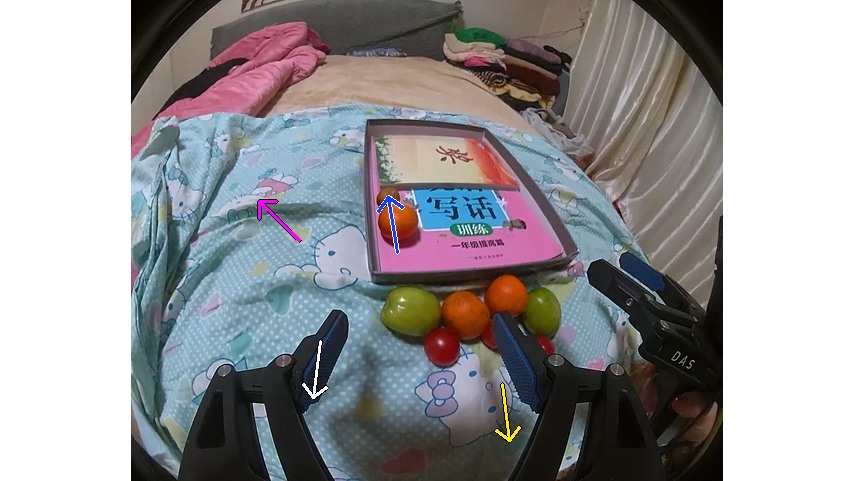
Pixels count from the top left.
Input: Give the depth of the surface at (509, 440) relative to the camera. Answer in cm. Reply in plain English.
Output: It's about 13.2 centimetres away.
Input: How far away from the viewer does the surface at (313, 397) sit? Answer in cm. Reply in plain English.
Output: Around 6.5 centimetres.
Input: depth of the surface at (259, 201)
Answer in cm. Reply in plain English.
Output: I'd estimate 20.0 centimetres.
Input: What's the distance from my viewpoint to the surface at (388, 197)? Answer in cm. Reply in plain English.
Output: It's 22.9 centimetres away.
